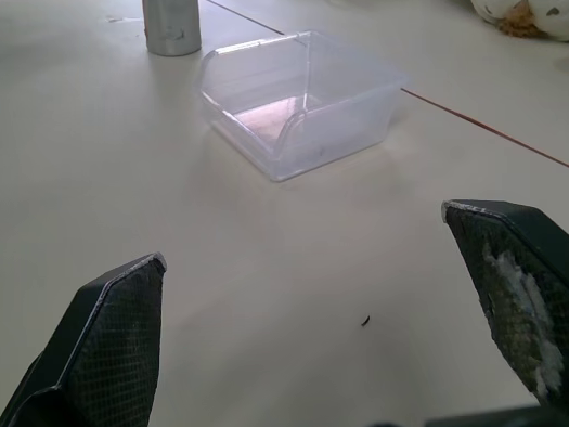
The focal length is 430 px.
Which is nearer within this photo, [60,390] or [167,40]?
[60,390]

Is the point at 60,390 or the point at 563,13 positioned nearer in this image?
the point at 60,390

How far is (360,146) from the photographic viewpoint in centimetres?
25.8

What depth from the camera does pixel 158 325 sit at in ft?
0.30

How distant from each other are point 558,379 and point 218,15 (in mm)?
449

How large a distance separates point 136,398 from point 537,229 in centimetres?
7.5

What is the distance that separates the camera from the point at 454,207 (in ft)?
0.32

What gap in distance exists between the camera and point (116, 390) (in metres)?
0.07

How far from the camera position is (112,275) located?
8.2 cm

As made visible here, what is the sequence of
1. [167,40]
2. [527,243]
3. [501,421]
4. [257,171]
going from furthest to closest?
1. [167,40]
2. [257,171]
3. [527,243]
4. [501,421]

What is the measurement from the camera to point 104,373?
0.216 feet

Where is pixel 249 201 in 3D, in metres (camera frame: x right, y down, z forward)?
(-0.018, -0.006, 0.219)

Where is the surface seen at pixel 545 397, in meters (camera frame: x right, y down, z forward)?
(0.041, 0.029, 0.068)

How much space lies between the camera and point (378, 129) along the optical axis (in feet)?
0.87

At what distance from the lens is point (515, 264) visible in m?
0.07

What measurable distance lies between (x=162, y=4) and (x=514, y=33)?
344mm

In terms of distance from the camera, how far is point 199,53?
0.37m

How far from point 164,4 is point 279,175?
20.2 cm

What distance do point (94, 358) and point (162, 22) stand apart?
0.34 metres

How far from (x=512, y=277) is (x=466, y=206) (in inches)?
0.86

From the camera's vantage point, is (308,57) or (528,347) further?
(308,57)

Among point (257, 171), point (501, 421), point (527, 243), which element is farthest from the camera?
point (257, 171)

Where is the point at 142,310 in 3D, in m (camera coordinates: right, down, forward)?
(-0.029, 0.020, 0.086)
